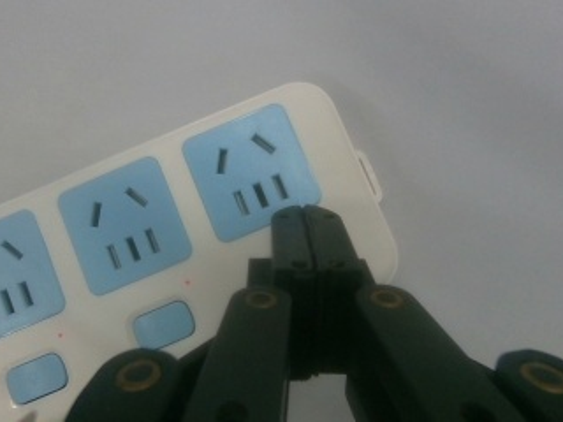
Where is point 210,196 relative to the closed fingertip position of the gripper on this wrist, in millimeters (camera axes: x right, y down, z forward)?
(-27, -11, 3)

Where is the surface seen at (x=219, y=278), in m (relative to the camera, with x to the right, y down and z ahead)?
(-0.019, 0.020, 0.115)

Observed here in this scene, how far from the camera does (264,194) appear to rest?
0.116 meters

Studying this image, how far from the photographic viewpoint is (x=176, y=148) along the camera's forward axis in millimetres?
118

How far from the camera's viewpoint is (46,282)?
0.114 metres

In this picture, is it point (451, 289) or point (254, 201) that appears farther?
point (451, 289)

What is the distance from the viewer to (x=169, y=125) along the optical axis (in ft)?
0.482

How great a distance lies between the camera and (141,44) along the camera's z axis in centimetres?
14.9

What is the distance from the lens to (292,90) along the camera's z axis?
4.71 inches

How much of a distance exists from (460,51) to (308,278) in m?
0.123

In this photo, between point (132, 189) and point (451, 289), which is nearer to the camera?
point (132, 189)

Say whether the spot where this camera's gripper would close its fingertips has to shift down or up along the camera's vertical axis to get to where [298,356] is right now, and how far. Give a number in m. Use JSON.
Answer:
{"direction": "down", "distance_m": 0.025}

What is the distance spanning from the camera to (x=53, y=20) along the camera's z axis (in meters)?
0.149

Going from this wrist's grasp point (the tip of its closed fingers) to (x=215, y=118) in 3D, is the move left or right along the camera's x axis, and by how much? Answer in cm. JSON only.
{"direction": "left", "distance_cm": 2.6}

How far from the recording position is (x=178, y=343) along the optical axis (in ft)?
0.373

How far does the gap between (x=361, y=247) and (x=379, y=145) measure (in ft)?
0.163

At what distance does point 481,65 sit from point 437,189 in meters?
0.052

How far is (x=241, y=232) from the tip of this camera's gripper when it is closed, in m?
0.017

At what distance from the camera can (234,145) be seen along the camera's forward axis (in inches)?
4.62

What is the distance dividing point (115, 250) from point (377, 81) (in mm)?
113

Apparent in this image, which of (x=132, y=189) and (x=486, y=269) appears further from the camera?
(x=486, y=269)

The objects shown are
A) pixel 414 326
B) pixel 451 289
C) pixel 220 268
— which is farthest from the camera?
pixel 451 289

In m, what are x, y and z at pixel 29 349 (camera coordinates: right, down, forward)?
(-0.077, 0.042, 0.113)

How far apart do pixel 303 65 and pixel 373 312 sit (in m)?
0.110

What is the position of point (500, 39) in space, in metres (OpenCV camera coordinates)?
(0.085, -0.067, 0.151)

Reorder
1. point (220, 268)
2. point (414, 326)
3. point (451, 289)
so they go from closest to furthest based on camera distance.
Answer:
point (414, 326) → point (220, 268) → point (451, 289)

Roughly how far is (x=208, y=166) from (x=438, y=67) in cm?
9.9
